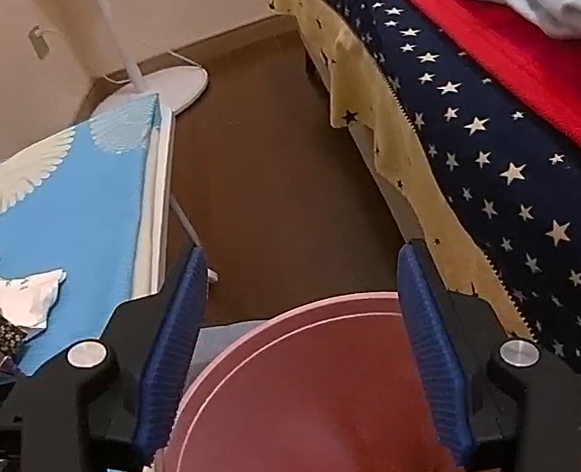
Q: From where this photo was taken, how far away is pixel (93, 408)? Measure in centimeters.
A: ~7.6 centimeters
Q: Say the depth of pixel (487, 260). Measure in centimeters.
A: ~30.3 centimeters
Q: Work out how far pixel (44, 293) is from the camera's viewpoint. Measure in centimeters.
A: ~40.2 centimeters
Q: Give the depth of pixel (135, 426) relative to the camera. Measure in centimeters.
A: ~7.4 centimeters
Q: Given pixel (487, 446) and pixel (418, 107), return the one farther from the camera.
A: Pixel (418, 107)
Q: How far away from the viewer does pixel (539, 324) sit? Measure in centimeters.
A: ~25.3 centimeters
